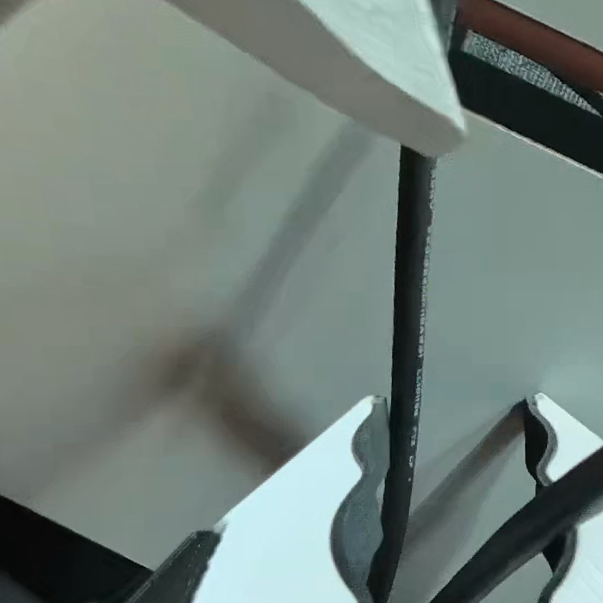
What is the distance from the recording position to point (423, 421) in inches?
6.09

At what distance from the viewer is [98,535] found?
20.2 centimetres

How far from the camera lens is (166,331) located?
184 millimetres

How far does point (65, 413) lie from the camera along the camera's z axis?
7.92 inches

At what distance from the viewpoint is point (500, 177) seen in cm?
14.3

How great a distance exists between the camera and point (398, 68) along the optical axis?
74mm

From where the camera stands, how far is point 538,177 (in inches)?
5.47

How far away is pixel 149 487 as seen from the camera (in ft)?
0.631
